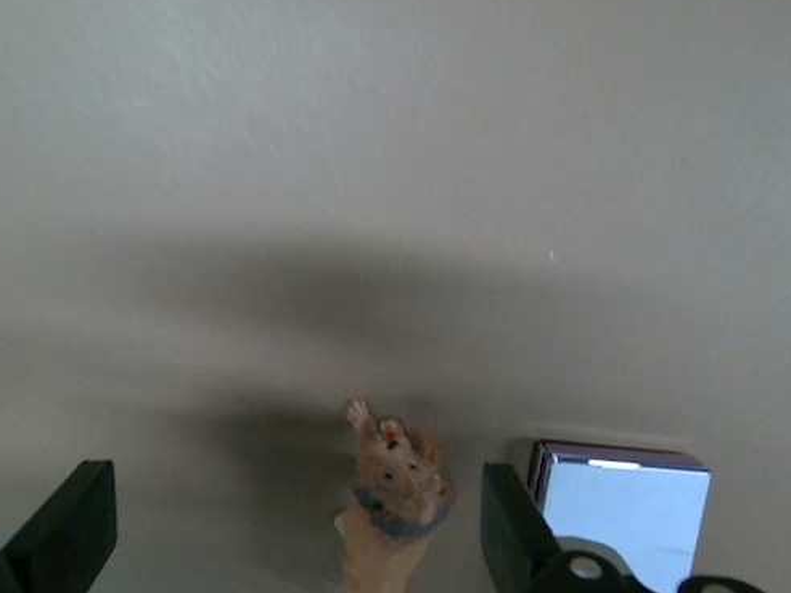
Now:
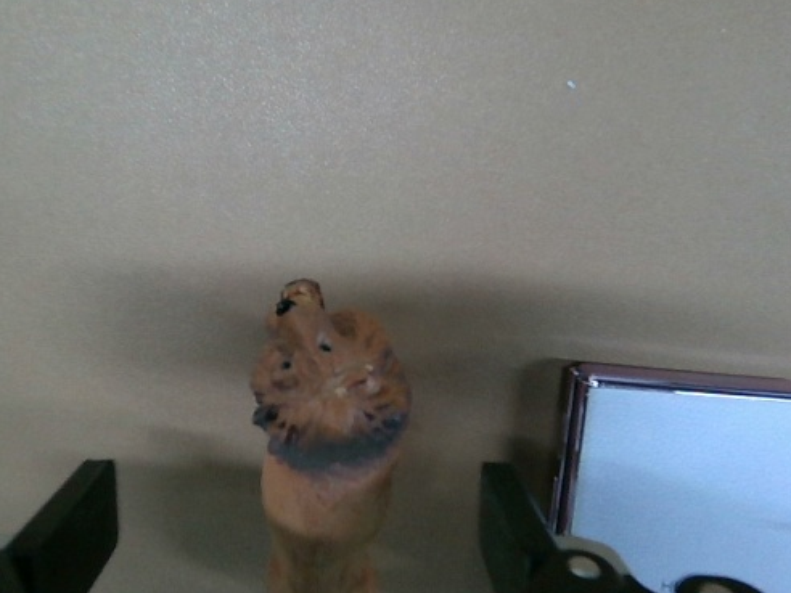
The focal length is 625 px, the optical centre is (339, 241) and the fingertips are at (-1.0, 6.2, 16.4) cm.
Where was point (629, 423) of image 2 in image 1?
[576, 485]
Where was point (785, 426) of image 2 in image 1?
[674, 487]
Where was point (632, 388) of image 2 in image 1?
[580, 463]
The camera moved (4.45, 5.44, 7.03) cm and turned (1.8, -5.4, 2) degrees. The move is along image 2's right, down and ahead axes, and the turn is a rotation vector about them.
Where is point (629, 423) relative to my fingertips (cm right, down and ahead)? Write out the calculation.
In image 1: (576, 485)
Lens distortion: small
Corrected for the turn = (576, 485) rotated by (-1.8, 5.4, -2) degrees = (659, 509)
Shift in y = 509 - 423 = 86 px
Pixels from centre = 509 - 241 = 268 px
Depth = (focal length * move down - pixels from centre * move ahead) / shift = (625 * 5.44 - 268 * 7.03) / 86 = (3400 - 1884.04) / 86 = 1515.96 / 86 = 17.6 cm
Right of the camera = (x - centre x) * depth / focal length = (629 - 339) * 17.6 / 625 = 8.2 cm
Down from the camera = (y - centre y) * depth / focal length = (423 - 241) * 17.6 / 625 = 5.1 cm
Offset = (right, down, depth) - fingertips = (8.2, 5.1, 17.6) - (-1.0, 6.2, 16.4) = (9.2, -1.1, 1.2) cm
Would the fingertips close on that exact spot? no
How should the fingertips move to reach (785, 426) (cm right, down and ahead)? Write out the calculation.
In image 1: (674, 487)
Lens distortion: small
Corrected for the turn = (674, 487) rotated by (-1.8, 5.4, -2) degrees = (769, 512)
Shift in y = 512 - 426 = 86 px
Pixels from centre = 512 - 241 = 271 px
Depth = (focal length * move down - pixels from centre * move ahead) / shift = (625 * 5.44 - 271 * 7.03) / 86 = (3400 - 1905.13) / 86 = 1494.87 / 86 = 17.4 cm
Right of the camera ~ 12.6 cm
Down from the camera ~ 5.2 cm
Offset = (right, down, depth) - fingertips = (12.6, 5.2, 17.4) - (-1.0, 6.2, 16.4) = (13.6, -1.0, 1.0) cm
Would the fingertips close on that exact spot? no
